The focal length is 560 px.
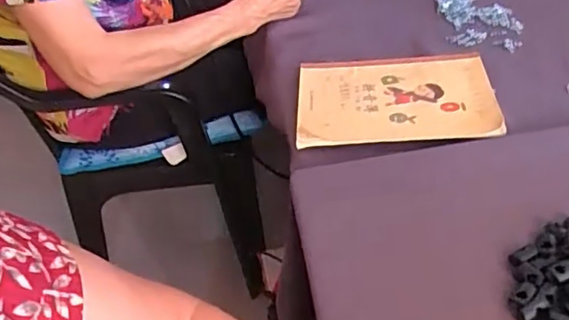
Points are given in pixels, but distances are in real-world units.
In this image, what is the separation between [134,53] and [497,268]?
46.9cm

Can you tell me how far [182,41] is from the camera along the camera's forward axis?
0.693 metres

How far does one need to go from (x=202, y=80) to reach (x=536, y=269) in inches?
23.44

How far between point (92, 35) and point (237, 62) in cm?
23.9

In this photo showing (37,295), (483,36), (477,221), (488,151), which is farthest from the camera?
(483,36)

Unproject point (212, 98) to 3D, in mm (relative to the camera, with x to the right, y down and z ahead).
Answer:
(-115, -99, 895)

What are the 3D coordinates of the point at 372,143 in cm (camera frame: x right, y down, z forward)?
(9.0, -1.7, 57.2)

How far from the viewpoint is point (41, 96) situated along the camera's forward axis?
776 millimetres

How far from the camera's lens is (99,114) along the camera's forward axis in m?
0.816

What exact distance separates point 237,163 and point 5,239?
2.104 ft

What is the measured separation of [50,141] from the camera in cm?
91.5

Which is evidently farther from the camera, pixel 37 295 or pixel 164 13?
pixel 164 13

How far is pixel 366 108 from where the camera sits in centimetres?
61.5

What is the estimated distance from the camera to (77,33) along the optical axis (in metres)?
0.649

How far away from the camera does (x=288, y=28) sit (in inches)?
30.51

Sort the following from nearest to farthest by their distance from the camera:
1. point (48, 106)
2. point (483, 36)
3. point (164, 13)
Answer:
point (483, 36) → point (48, 106) → point (164, 13)

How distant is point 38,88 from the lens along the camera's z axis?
783 mm

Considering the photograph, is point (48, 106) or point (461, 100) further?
point (48, 106)

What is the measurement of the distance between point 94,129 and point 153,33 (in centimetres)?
22.8

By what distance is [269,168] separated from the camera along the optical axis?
3.127 feet

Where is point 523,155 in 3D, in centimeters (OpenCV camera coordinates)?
(22.2, -0.4, 51.9)
